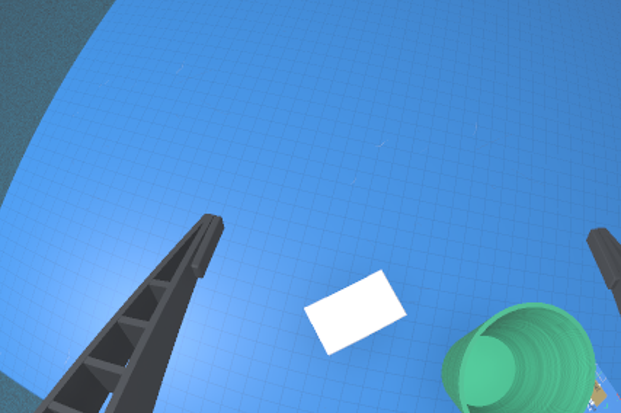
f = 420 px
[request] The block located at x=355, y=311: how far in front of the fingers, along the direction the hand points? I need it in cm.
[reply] 8.0 cm.
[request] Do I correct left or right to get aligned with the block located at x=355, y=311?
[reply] Left.
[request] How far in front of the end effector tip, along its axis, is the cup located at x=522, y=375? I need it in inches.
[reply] 2.5 in.
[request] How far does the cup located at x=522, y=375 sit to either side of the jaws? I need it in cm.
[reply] 10.6 cm right.
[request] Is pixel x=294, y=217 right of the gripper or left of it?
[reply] Left.
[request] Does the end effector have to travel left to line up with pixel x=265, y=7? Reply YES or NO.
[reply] YES.
